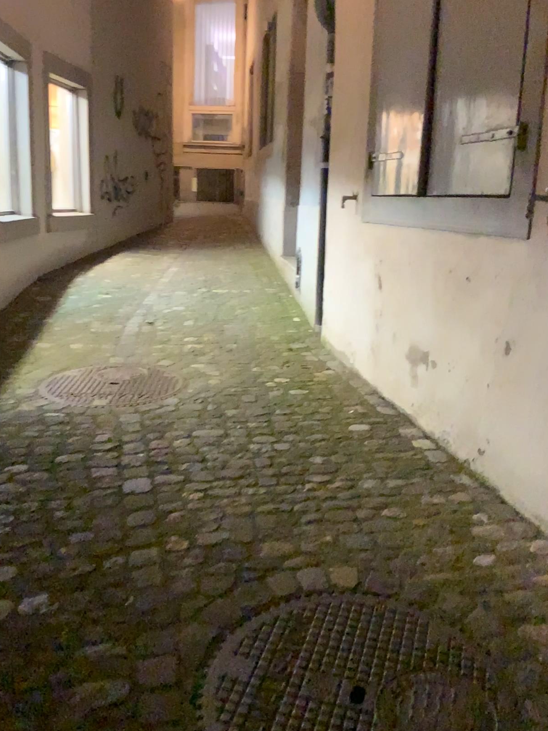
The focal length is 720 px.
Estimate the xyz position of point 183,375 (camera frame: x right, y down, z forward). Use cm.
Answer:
(-47, 5, 374)

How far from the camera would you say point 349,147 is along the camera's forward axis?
12.8 feet

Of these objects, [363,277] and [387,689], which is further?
[363,277]

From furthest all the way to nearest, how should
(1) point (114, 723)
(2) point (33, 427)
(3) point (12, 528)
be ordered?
1. (2) point (33, 427)
2. (3) point (12, 528)
3. (1) point (114, 723)

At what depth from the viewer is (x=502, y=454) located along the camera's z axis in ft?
8.29

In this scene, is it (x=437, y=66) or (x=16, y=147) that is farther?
(x=16, y=147)

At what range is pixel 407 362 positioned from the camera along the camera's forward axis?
3.25m

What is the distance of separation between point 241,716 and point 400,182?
7.66ft

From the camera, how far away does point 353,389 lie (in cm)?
362

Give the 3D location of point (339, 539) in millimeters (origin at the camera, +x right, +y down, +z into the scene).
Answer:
(204, 540, 2255)

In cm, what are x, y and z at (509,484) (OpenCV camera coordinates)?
(82, 42, 251)

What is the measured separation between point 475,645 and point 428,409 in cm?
137

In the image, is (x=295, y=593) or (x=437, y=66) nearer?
(x=295, y=593)

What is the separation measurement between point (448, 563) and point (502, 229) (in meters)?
1.11

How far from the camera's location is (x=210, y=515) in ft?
7.82

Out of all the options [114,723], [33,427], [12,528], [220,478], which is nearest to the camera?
[114,723]

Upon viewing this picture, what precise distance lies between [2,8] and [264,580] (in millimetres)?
4212

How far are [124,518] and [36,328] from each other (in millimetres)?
2475

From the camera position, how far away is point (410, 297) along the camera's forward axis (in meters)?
3.18

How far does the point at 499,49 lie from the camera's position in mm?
2400

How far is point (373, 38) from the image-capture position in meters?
3.46

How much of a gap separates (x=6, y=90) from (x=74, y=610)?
12.6 feet

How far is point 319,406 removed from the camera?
3363 mm
